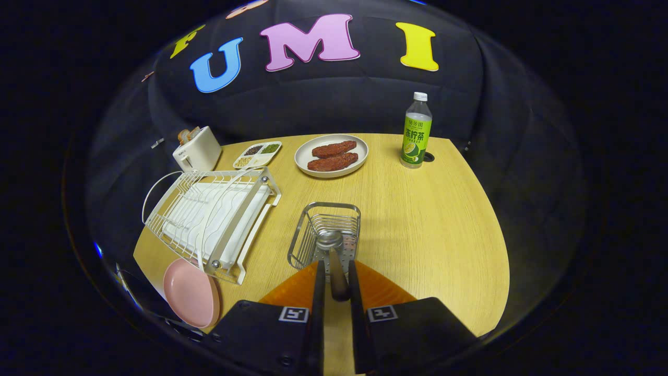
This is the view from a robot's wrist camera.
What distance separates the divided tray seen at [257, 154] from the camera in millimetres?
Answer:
516 mm
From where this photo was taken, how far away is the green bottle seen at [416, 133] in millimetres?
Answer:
323 mm
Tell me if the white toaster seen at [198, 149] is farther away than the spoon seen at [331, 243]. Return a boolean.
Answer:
true
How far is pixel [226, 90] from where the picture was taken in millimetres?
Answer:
487 mm
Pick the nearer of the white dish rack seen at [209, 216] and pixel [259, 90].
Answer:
the white dish rack seen at [209, 216]
